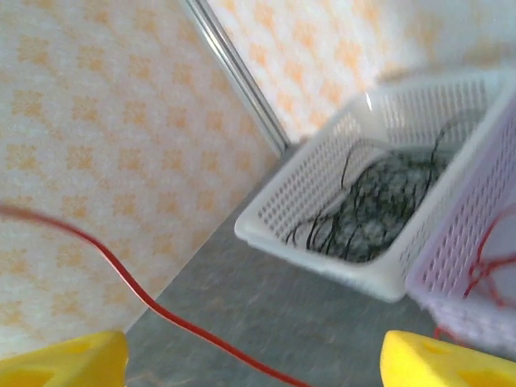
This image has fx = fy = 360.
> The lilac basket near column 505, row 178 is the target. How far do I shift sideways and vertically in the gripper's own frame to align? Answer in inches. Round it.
It's 11 inches right and 3 inches down in the gripper's frame.
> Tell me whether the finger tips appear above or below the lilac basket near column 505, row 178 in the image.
In the image, the finger tips are below the lilac basket near column 505, row 178.
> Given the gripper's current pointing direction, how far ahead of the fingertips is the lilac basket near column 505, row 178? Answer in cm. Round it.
I'd say 31 centimeters.
